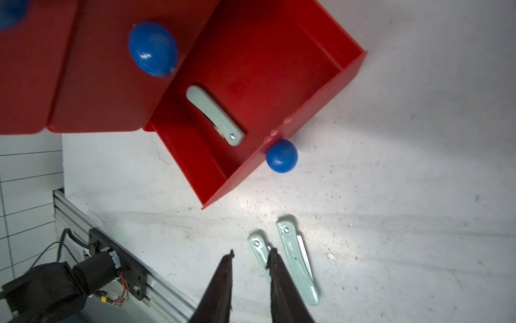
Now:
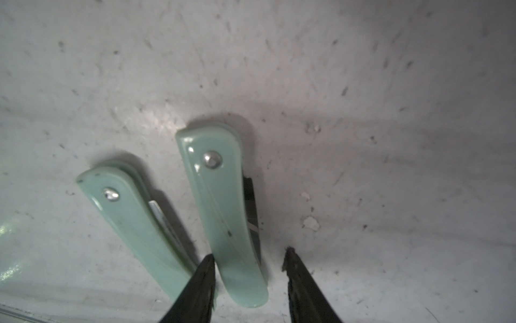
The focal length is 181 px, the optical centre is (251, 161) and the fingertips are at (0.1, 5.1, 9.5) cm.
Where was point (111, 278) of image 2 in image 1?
[249, 290]
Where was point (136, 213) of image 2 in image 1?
[264, 252]
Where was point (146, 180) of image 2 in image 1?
[266, 239]
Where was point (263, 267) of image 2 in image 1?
[317, 284]
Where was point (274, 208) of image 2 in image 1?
[313, 249]
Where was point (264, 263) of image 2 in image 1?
[317, 281]
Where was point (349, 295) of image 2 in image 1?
[372, 308]
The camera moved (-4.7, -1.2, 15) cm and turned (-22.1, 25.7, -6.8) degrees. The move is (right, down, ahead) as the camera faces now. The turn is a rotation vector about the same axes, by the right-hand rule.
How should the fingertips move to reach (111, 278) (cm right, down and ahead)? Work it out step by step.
Match in image 1: (249, 290)
Lens distortion: small, but non-square pixels can throw off triangulation
Depth ≈ 11.2 cm
Right of the camera ≈ -8.7 cm
Down from the camera ≈ 6.8 cm
From the fingertips = (right, down, depth) - fingertips = (-8.7, 6.8, 11.2) - (0.1, 5.1, 9.5) = (-8.8, 1.7, 1.7) cm
Is that point where the fingertips would close? no
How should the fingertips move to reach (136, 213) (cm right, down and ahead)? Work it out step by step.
Match in image 1: (264, 252)
Lens distortion: small, but non-square pixels can throw off triangulation
Depth ≈ 7.7 cm
Right of the camera = (x - centre x) * depth / focal length = (136 - 251) * 7.7 / 181 = -4.9 cm
Down from the camera = (y - centre y) * depth / focal length = (213 - 161) * 7.7 / 181 = 2.2 cm
From the fingertips = (right, down, depth) - fingertips = (-4.9, 2.2, 7.7) - (0.1, 5.1, 9.5) = (-5.0, -2.9, -1.8) cm
Is that point where the fingertips would close? no
